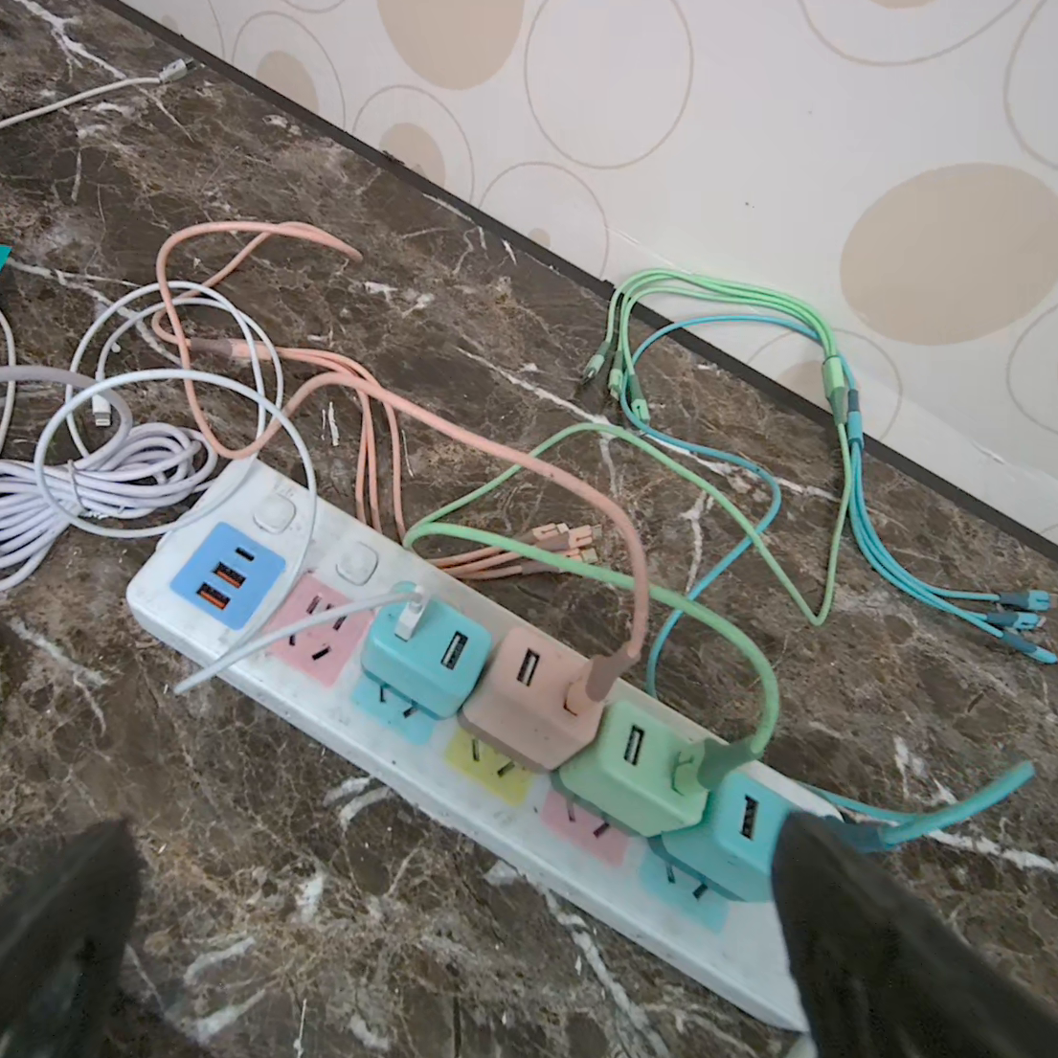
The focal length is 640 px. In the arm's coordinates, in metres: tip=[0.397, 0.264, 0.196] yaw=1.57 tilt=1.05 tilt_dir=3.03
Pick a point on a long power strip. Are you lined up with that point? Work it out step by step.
Long power strip: at (708, 934)
Where the gripper would land if lowered straight down: (359, 896)
Error right in the picture ≈ 0.126 m
Error up in the picture ≈ -0.012 m
Picture right, in the arm's axes = (cos(yaw), sin(yaw)) = (cos(1.57), sin(1.57)) = (0.001, 1.000)
Picture up, in the arm's axes = (-sin(yaw), cos(yaw)) = (-1.000, 0.001)
Move = error right × picture right + error up × picture up = 0.126 × (0.001, 1.000) + (-0.012) × (-1.000, 0.001) = (0.012, 0.126) m
Target = tip + move = (0.397, 0.264) + (0.012, 0.126) = (0.409, 0.390) m
Distance to move = √(0.012² + 0.126²) = 0.127 m
Lined up (within 0.02 m)? 0.127 ≥ 0.02, so no
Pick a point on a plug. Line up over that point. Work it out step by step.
Plug: at (624, 775)
Where the gripper would land if lowered straight down: (359, 896)
Error right in the picture ≈ 0.079 m
Error up in the picture ≈ 0.030 m
Picture right, in the arm's axes = (cos(yaw), sin(yaw)) = (cos(1.57), sin(1.57)) = (0.001, 1.000)
Picture up, in the arm's axes = (-sin(yaw), cos(yaw)) = (-1.000, 0.001)
Move = error right × picture right + error up × picture up = 0.079 × (0.001, 1.000) + 0.030 × (-1.000, 0.001) = (-0.030, 0.079) m
Target = tip + move = (0.397, 0.264) + (-0.030, 0.079) = (0.367, 0.343) m
Distance to move = √((-0.030)² + 0.079²) = 0.085 m
Lined up to begin with (within 0.02 m)? 0.085 ≥ 0.02, so no
